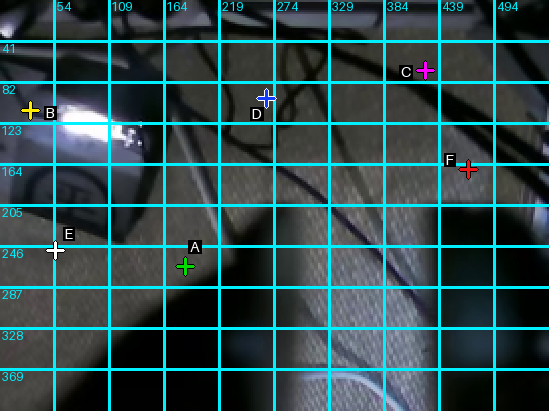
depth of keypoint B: 0.600 m
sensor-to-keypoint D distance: 0.595 m
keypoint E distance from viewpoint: 0.661 m
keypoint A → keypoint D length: 0.154 m
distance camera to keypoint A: 0.646 m
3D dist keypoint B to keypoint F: 0.325 m
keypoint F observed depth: 0.583 m
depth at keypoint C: 0.565 m
